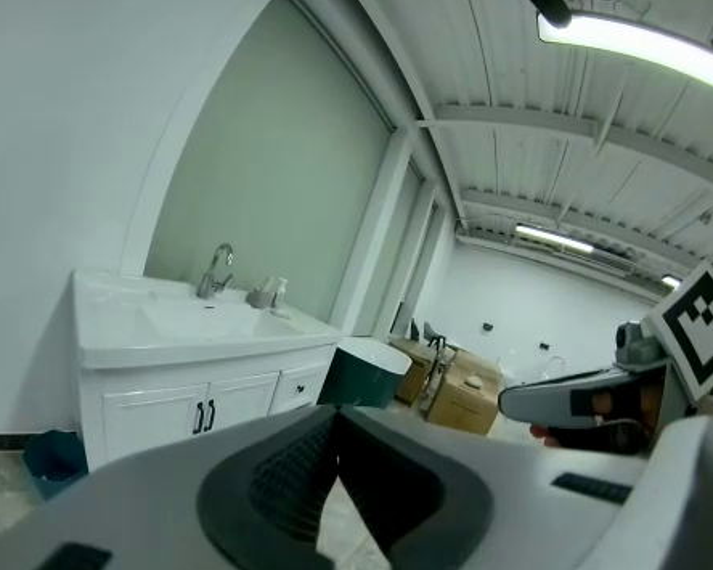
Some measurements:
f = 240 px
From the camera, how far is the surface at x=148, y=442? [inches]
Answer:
17.8 inches
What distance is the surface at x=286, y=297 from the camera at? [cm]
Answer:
166.8 centimeters
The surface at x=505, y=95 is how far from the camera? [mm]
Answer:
1613 millimeters
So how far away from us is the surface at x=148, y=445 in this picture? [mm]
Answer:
452 millimeters
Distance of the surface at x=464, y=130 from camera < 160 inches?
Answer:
Yes
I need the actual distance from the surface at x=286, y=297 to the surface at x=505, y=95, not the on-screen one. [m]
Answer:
2.471 meters
